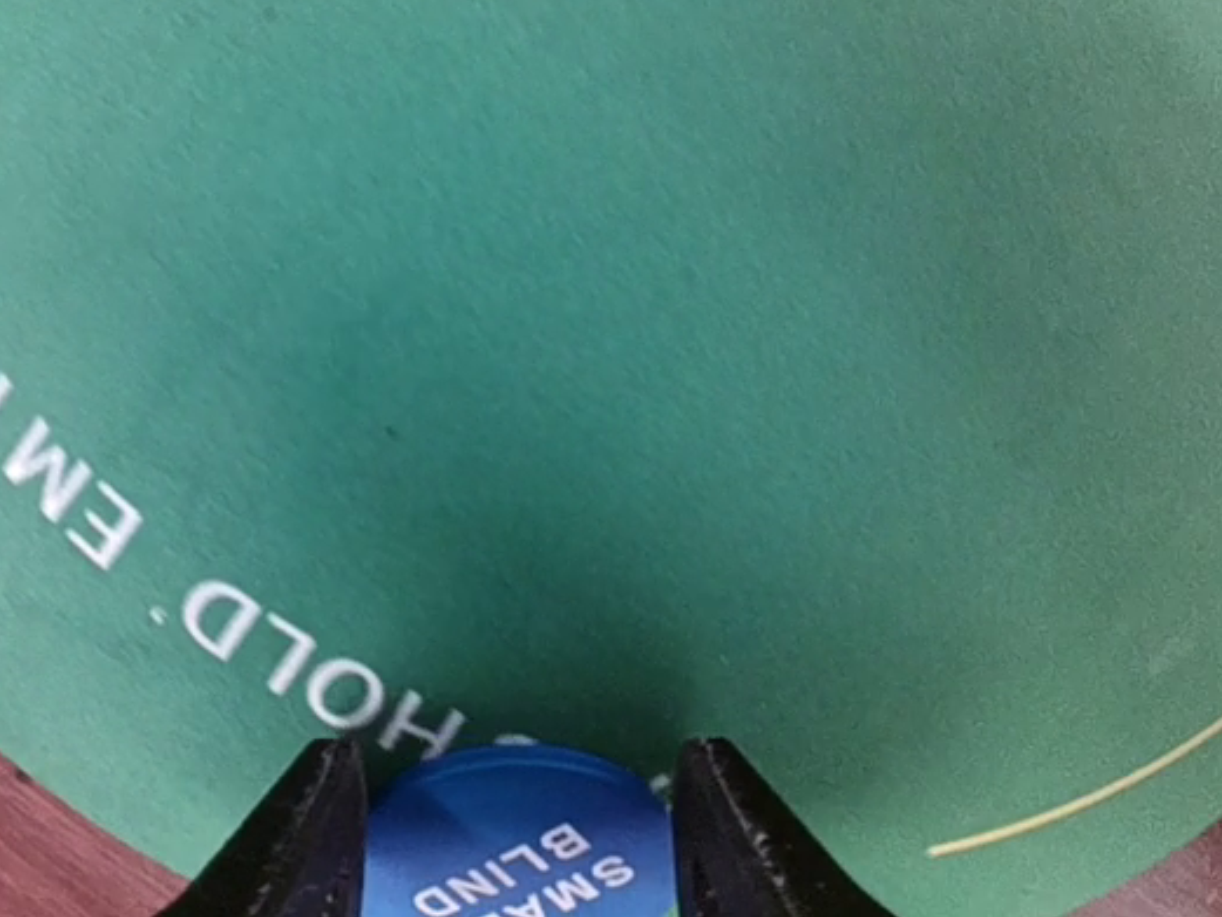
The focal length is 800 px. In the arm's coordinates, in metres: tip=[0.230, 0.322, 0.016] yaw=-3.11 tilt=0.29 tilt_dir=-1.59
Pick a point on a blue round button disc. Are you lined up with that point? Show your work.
Blue round button disc: at (498, 833)
Where the gripper would land: (519, 784)
Gap right in the picture: about -0.003 m
Gap up in the picture: about -0.008 m
Picture right, in the arm's axes = (cos(yaw), sin(yaw)) = (cos(-3.11), sin(-3.11)) = (-1.000, -0.032)
Picture up, in the arm's axes = (-sin(yaw), cos(yaw)) = (0.032, -1.000)
Move = gap right * picture right + gap up * picture up = -0.003 * (-1.000, -0.032) + (-0.008) * (0.032, -1.000) = (0.003, 0.008) m
Target = tip + move = (0.230, 0.322) + (0.003, 0.008) = (0.233, 0.330) m
Distance to move = sqrt(0.003^2 + 0.008^2) = 0.009 m
Lined up (within 0.02 m)? 0.009 < 0.02, so yes
